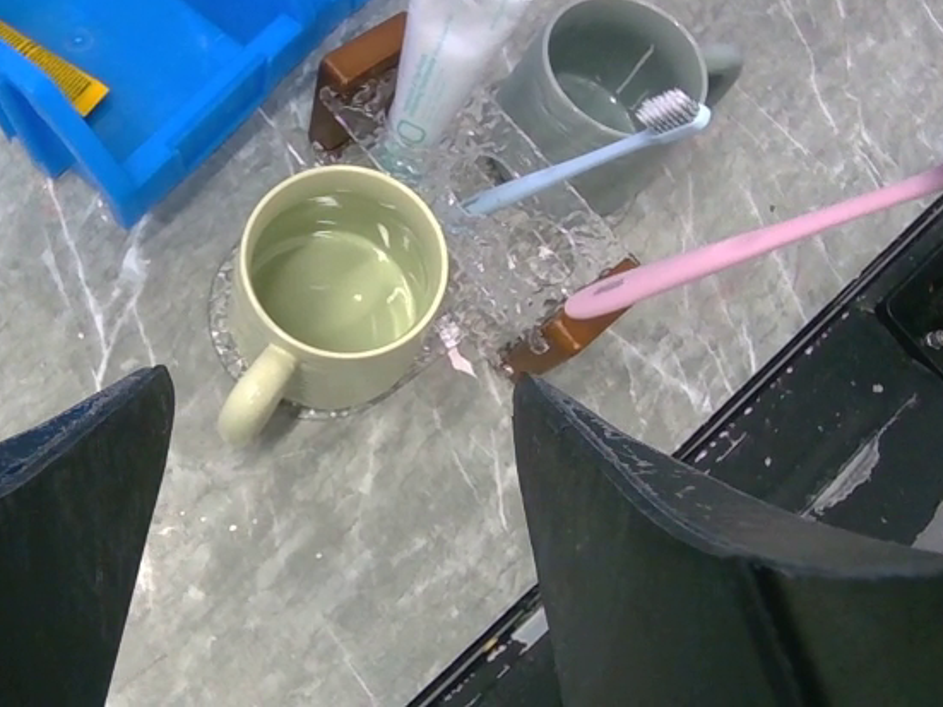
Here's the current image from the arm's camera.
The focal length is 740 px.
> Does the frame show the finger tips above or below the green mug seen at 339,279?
Below.
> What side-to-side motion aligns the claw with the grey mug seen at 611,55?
Right by 14.6 centimetres.
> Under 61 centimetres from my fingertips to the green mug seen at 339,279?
Yes.
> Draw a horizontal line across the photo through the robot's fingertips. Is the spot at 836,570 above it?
No.
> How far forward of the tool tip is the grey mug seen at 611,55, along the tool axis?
30.9 centimetres.
